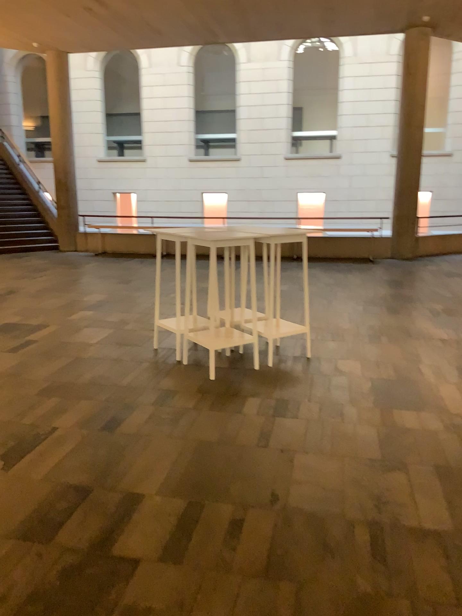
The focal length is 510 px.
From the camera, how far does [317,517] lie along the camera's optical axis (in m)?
2.45

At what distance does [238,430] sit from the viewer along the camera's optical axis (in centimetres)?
333

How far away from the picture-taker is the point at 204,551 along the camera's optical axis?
221 centimetres

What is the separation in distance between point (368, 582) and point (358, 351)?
9.80ft

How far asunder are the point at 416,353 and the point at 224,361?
183 cm

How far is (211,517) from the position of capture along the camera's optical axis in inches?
96.0

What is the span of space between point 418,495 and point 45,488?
1932mm

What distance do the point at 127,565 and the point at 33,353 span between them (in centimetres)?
308

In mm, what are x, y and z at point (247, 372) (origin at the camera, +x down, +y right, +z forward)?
(617, 153, 4398)

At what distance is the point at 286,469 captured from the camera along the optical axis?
2871mm

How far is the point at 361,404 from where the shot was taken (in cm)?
376

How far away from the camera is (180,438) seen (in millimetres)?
3221

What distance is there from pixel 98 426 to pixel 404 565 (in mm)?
2032

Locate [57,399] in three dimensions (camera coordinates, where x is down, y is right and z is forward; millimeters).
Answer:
(728, -1277, 3791)

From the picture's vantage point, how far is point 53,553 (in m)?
2.19

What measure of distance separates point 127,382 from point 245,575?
2.27 meters

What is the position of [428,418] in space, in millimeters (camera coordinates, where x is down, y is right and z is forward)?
(812, 1371, 3535)

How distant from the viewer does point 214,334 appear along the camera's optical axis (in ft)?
14.5
